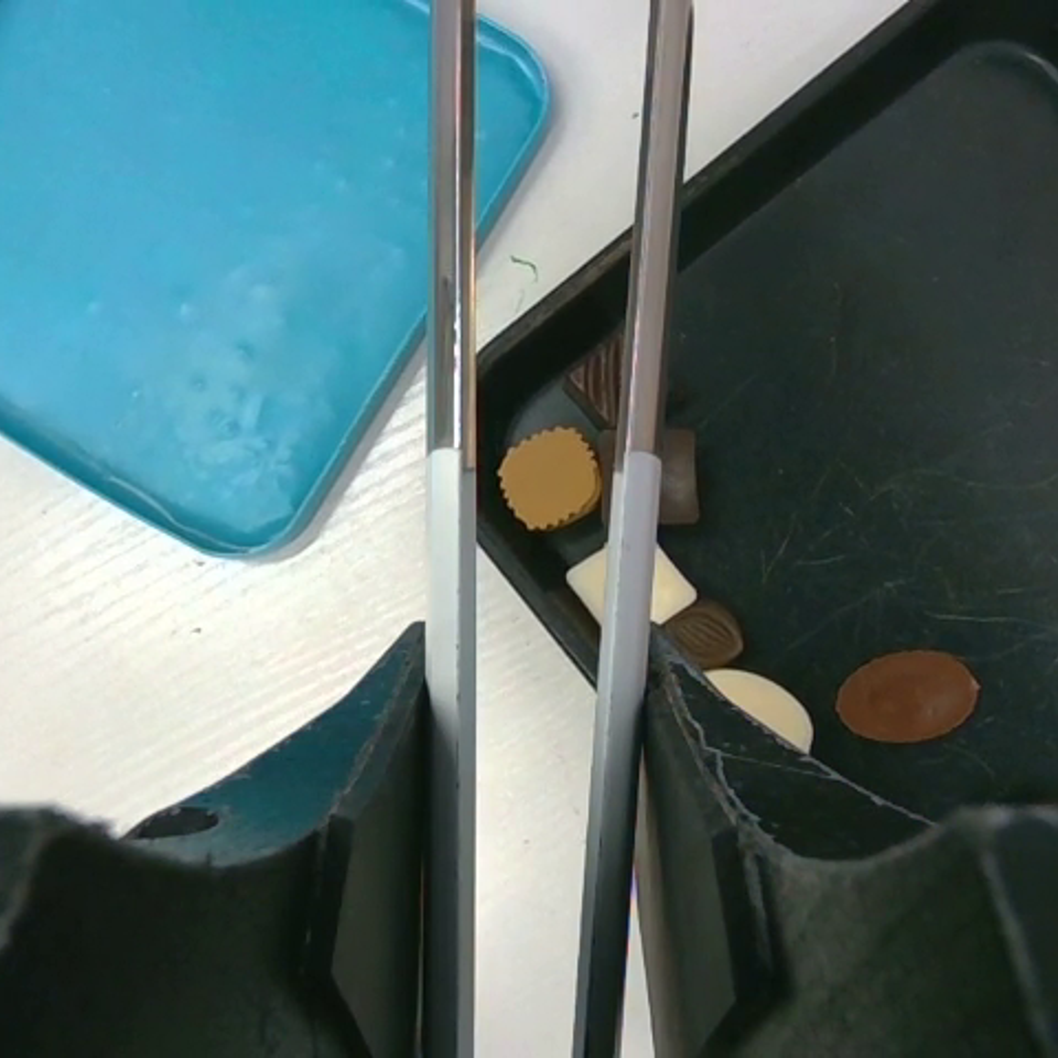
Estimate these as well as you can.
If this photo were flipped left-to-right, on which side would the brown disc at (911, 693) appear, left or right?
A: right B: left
B
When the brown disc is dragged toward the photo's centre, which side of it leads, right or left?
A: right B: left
B
